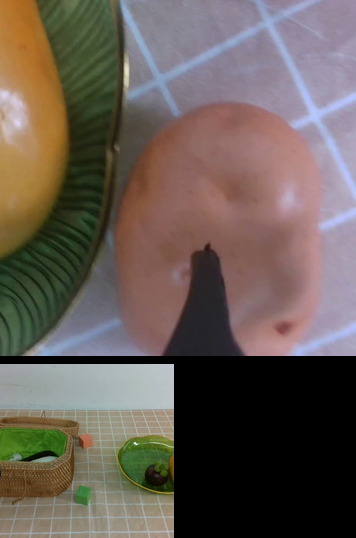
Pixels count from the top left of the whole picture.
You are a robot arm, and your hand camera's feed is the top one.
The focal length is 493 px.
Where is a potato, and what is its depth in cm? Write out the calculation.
Position in the image: (234, 182)
Edges: (115, 229), (318, 229)
Apparent size = 318 - 115 = 203 px
Actual size ≈ 6.3 cm
Depth = focal length · actual size / apparent size = 493 · 6.3 / 203 = 15.3 cm
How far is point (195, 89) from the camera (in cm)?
20.2
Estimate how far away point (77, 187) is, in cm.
18.3
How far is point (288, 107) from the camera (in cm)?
19.9
